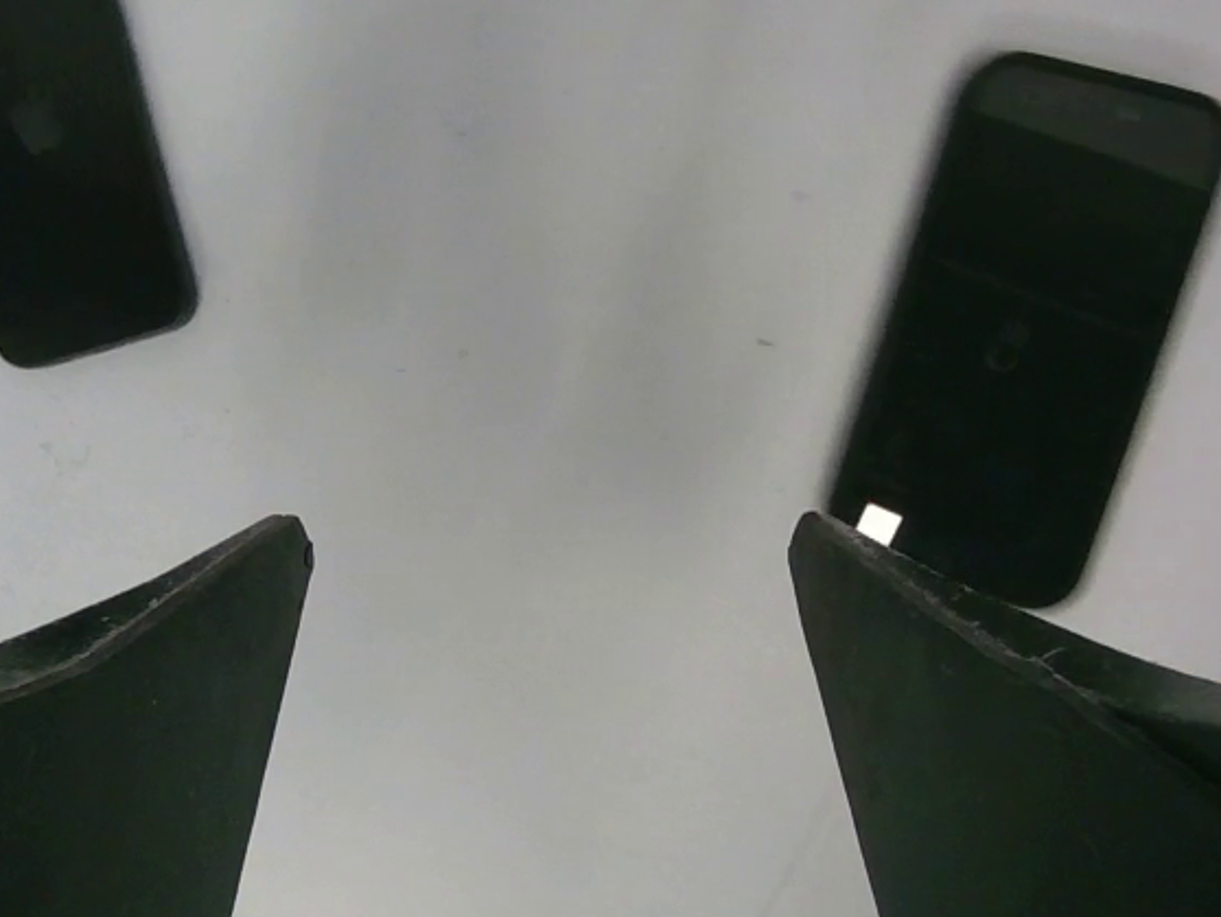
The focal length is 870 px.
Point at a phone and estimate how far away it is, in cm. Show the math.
Pixel: (1077, 176)
Opposite edges: (901, 278), (1154, 365)
Size in pixels = sqrt((1154 - 901)^2 + (365 - 278)^2) = 268 px
Actual size: about 7.5 cm
Depth = focal length * actual size / size in pixels = 870 * 7.5 / 268 = 24.3 cm
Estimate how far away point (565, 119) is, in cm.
26.7
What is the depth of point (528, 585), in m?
0.278
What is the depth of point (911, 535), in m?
0.256
